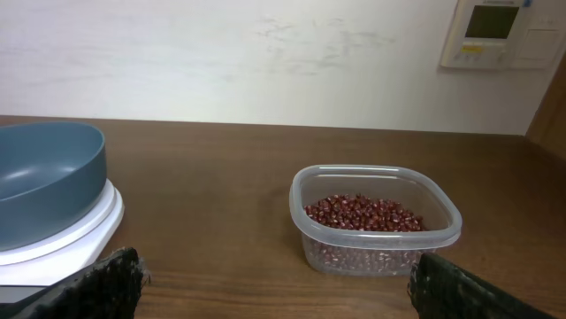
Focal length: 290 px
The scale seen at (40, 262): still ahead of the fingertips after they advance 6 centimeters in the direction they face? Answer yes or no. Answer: yes
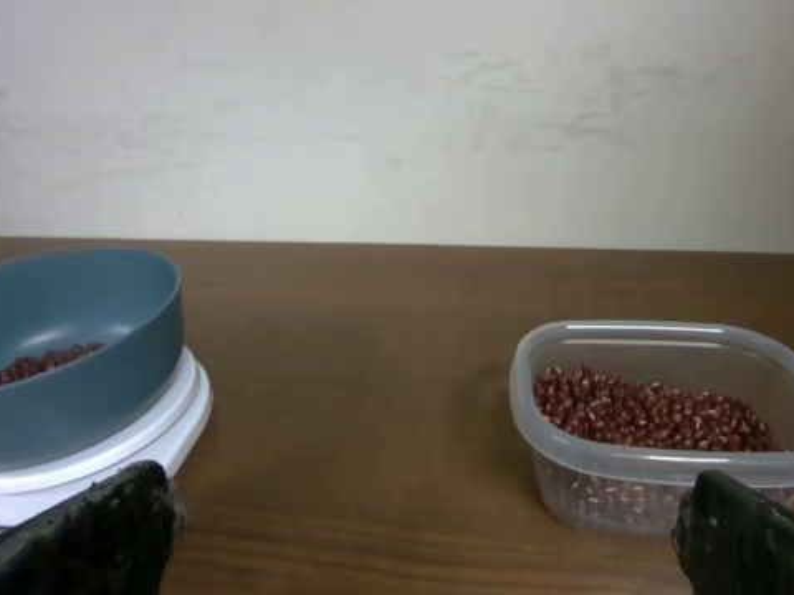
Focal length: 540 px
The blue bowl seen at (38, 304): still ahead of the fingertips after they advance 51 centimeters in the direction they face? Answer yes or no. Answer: no
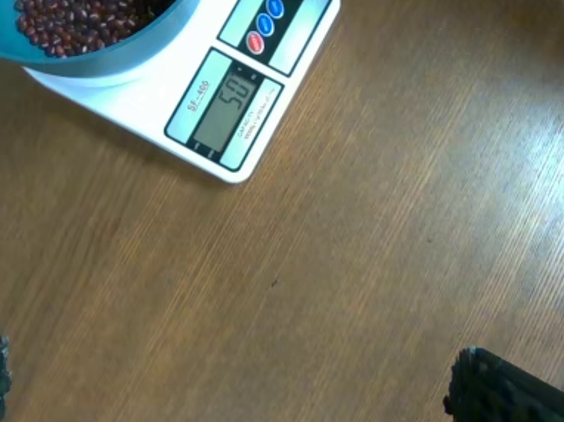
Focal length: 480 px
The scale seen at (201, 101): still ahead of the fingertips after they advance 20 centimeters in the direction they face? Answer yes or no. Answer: yes
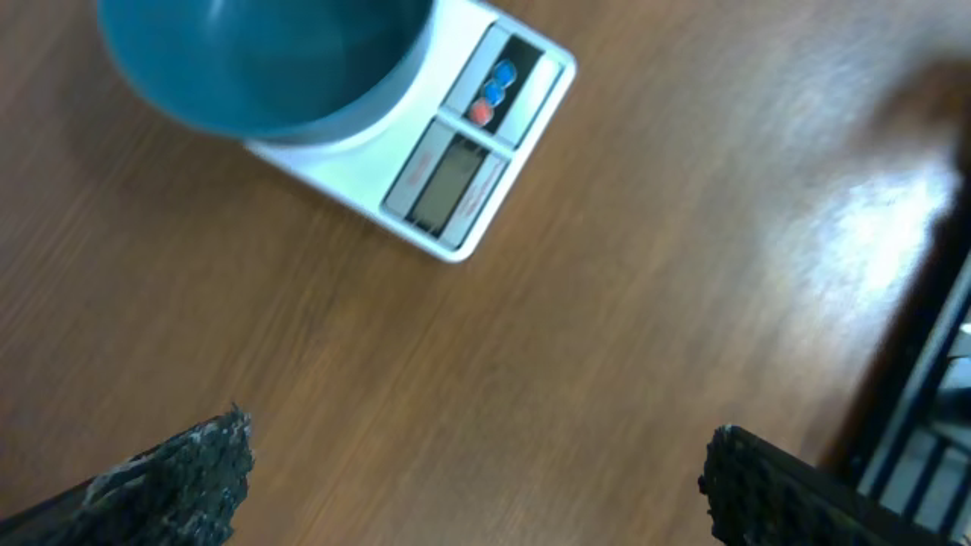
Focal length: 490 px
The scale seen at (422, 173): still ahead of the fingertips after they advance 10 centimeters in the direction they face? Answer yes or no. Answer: yes
